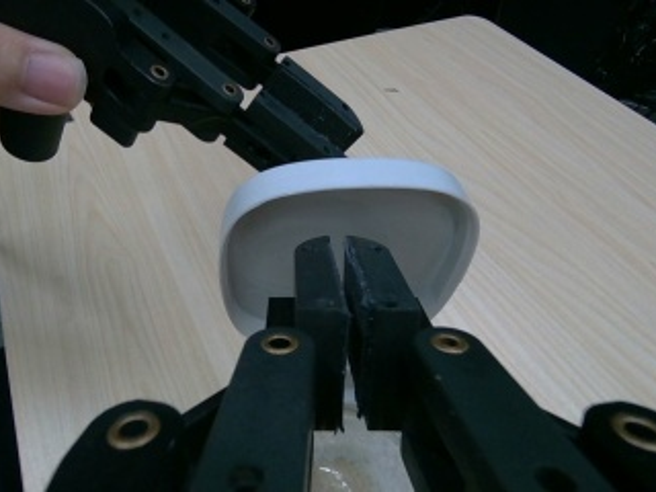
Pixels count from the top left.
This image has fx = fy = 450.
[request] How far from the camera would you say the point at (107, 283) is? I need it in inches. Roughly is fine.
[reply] 11
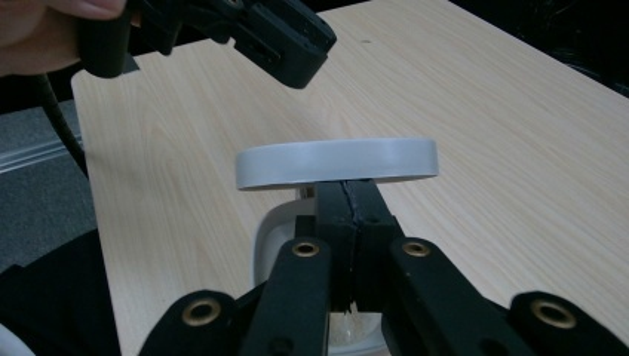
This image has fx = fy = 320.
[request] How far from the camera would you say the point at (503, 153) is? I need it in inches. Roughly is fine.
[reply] 13
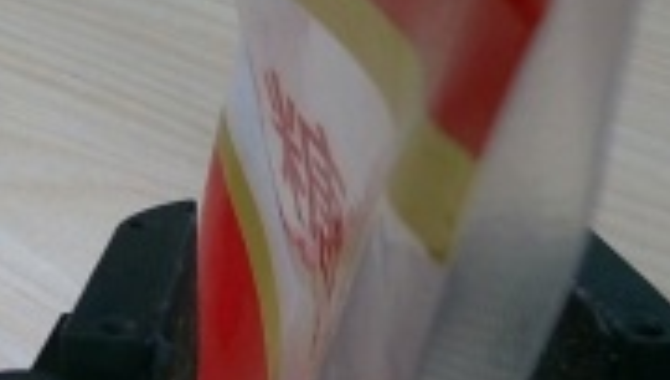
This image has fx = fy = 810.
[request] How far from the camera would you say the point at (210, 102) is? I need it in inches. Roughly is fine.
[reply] 10
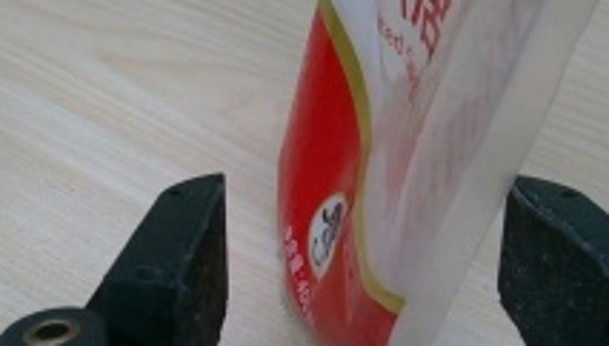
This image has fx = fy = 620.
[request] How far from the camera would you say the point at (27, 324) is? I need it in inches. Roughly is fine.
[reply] 3
